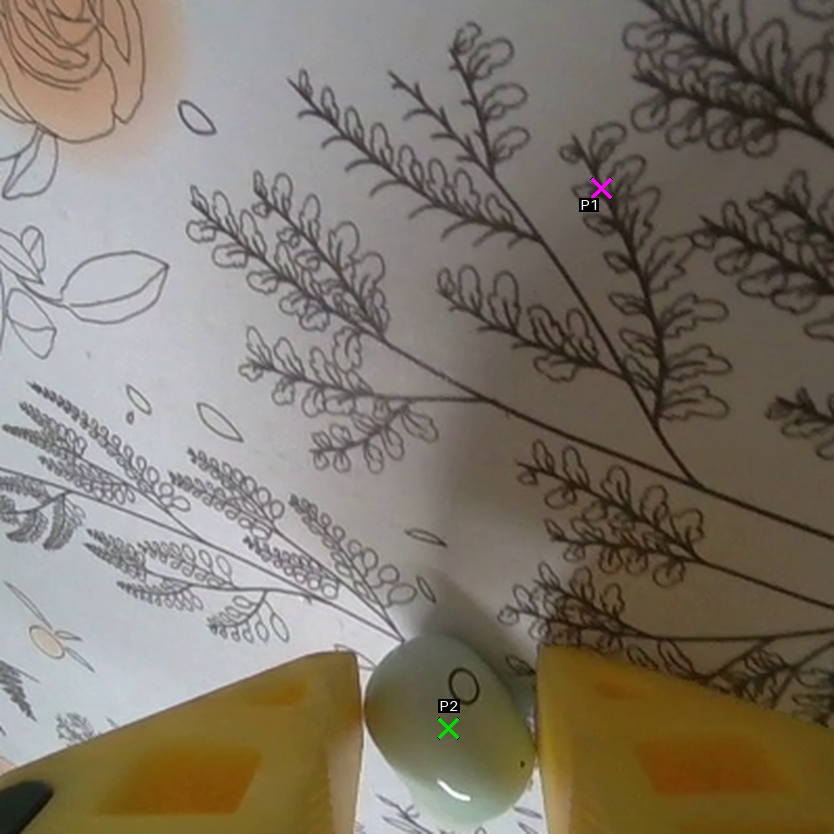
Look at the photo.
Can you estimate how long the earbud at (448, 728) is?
In real life, the earbud at (448, 728) is about 0.8 inches long.
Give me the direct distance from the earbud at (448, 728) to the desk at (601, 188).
The 3D distance between the earbud at (448, 728) and the desk at (601, 188) comes to 2.3 inches.
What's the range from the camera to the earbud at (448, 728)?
From the viewpoint of this photo, the earbud at (448, 728) is 3.5 inches away.
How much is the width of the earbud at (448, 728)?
Measured across, the earbud at (448, 728) comes to 0.6 inches.
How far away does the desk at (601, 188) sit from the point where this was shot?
Along the camera's viewing axis, the desk at (601, 188) is 2.6 inches out.
